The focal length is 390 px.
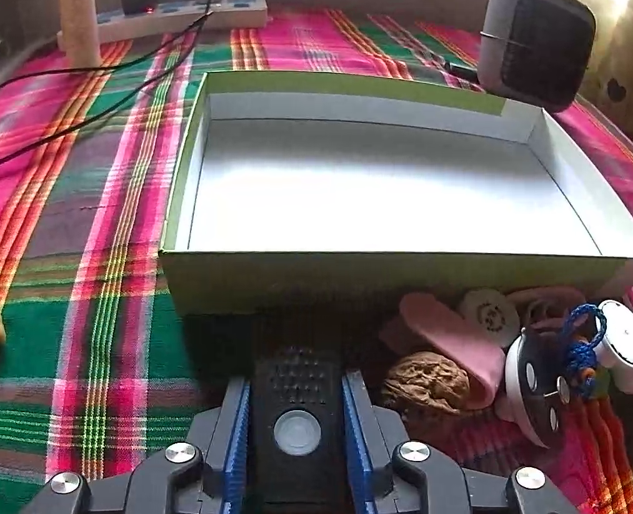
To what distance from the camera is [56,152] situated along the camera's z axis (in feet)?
0.664

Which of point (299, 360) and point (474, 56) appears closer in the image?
point (299, 360)

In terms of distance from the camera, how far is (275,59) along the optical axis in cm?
30.9

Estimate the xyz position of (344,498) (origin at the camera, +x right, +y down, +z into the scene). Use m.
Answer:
(0.009, 0.066, 0.091)

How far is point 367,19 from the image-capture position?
1.531 feet

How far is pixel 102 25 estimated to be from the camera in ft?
1.093

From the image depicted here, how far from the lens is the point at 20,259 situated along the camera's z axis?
0.480 ft

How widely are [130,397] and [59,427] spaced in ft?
0.101

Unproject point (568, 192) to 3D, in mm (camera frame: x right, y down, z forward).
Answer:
(174, -46, 222)

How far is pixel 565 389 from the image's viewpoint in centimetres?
10.9

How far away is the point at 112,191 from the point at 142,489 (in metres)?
0.163

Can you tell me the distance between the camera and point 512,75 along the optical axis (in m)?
0.301

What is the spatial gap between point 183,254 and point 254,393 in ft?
0.153

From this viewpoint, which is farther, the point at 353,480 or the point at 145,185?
the point at 145,185

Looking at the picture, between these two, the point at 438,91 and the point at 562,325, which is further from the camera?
the point at 438,91

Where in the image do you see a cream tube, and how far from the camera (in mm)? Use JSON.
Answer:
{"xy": [76, 5], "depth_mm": 240}

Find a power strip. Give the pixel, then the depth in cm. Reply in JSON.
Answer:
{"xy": [183, 15], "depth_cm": 35.1}

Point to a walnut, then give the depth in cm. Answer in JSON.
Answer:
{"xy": [427, 387], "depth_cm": 10.8}

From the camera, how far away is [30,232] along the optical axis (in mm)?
158

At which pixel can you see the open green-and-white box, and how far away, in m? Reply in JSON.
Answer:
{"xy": [357, 281], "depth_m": 0.131}

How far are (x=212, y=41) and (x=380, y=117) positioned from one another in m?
0.219
